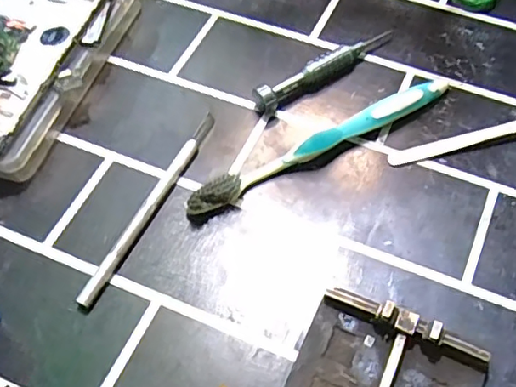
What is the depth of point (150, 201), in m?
0.331
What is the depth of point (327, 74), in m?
0.374
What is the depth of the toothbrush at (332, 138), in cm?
35.1
